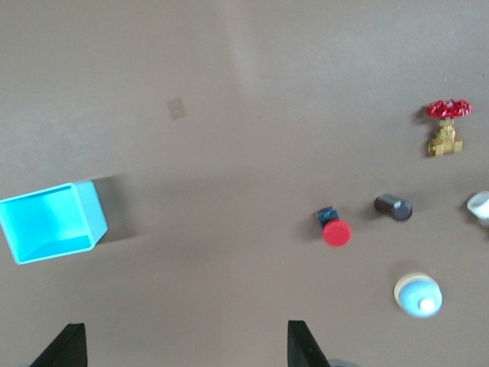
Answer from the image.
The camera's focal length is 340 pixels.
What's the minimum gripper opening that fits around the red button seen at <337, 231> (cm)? A gripper closing on the red button seen at <337, 231> needs an opening of about 3.9cm.
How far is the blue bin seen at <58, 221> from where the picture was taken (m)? Relative to the camera, the blue bin seen at <58, 221> sits at a depth of 0.607m.
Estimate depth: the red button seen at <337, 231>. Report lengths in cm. The range from the camera to the red button seen at <337, 231> is 46.3cm.
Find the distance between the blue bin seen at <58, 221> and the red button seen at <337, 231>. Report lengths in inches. A straight line from the blue bin seen at <58, 221> to the red button seen at <337, 231> would be 18.4in long.
